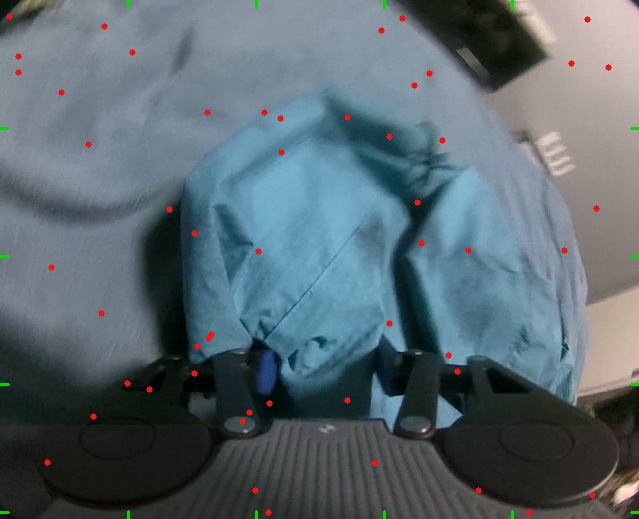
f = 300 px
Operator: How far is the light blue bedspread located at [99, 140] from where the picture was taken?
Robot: 124 mm or so.
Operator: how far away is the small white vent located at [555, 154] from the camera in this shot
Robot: Roughly 1373 mm from the viewpoint.
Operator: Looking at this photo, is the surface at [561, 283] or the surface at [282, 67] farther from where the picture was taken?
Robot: It would be the surface at [561, 283].
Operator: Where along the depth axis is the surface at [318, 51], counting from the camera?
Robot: 267 mm, roughly.
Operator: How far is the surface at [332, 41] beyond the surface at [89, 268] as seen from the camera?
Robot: 192 mm.
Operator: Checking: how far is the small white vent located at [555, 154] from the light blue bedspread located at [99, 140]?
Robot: ~2185 mm
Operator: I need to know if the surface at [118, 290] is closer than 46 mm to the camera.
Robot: nope
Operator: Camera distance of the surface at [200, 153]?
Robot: The depth is 163 mm.
